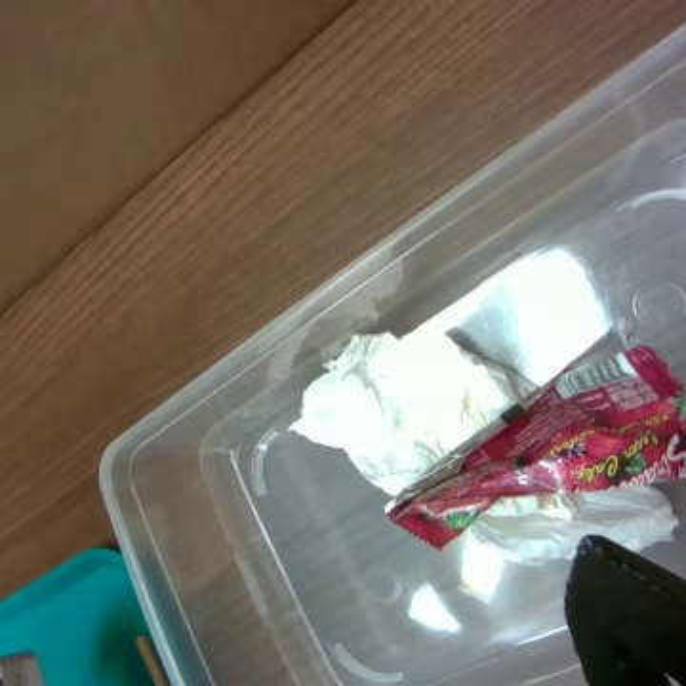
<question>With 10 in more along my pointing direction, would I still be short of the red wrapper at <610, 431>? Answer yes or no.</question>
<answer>No</answer>
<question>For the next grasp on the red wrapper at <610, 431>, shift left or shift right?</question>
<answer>Right</answer>
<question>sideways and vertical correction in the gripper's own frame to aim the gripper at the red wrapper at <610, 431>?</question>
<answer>Right 5.4 in; down 2.5 in</answer>
